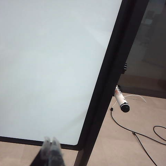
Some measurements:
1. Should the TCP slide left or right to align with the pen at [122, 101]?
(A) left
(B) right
B
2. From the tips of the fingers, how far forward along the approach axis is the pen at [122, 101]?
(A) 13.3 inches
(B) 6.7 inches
B
